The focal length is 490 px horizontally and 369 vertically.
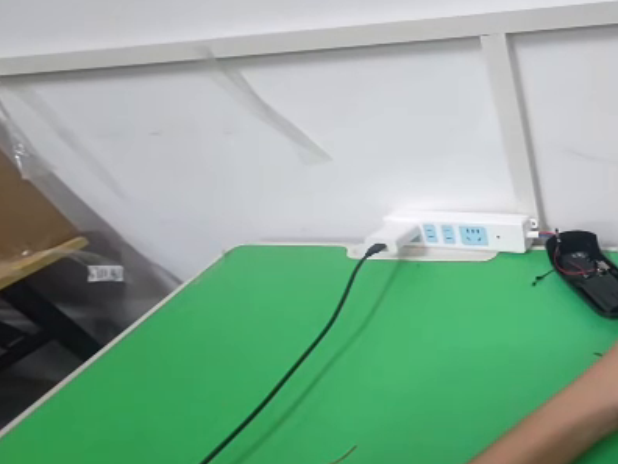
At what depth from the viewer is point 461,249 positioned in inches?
22.77

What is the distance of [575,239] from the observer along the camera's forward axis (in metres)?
0.47

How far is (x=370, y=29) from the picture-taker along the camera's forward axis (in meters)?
0.45

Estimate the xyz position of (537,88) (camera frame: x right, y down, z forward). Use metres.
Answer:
(0.207, -0.187, 0.430)

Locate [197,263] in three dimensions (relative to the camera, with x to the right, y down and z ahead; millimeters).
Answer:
(-157, 62, 958)

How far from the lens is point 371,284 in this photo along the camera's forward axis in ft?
1.97

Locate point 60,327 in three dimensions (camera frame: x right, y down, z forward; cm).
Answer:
(-40.3, 22.4, 120.9)

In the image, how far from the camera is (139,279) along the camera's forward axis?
1.12 m

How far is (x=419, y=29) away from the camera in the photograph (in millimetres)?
427

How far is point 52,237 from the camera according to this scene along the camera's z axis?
3.007 ft

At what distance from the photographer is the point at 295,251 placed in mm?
713

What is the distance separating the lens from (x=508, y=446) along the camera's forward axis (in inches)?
11.42
